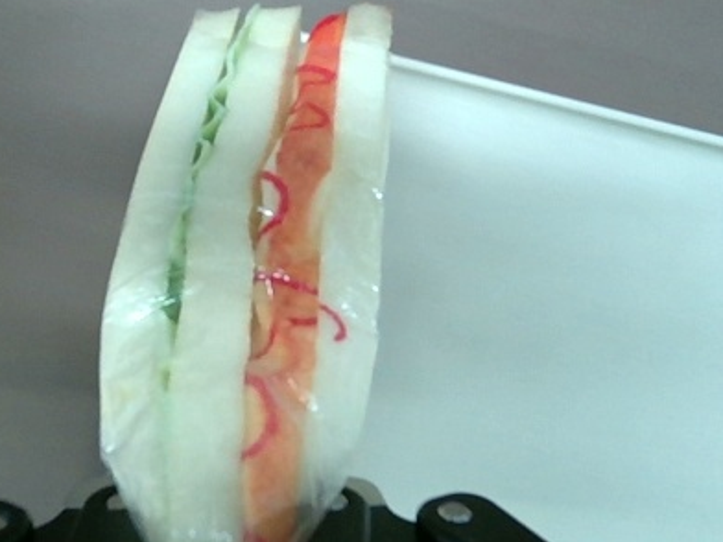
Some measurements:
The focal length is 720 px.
Please determine whether the sandwich at (255,318) is closer to the camera than the tray at (633,318). Return a boolean. True
Measure the sandwich at (255,318) to the spot at pixel (578,476), straight line. Give it in cm. 22.5 cm
At what distance from the camera does the spot at pixel (410,513) appear, in cm? 31.0 cm
Has the spot at pixel (404,78) got more than 13 cm of space between it and the camera? Return a boolean. True
For this image, determine the depth of the spot at pixel (406,389). Give it in cm. 29.1 cm
what's the real distance the spot at pixel (517,242) to the tray at (633,318)
Give it in cm. 5.5 cm
depth of the spot at pixel (517,242)
Give it in cm. 27.3 cm
Which is the closer of the two, the spot at pixel (141,316) or the spot at pixel (419,452)? The spot at pixel (141,316)
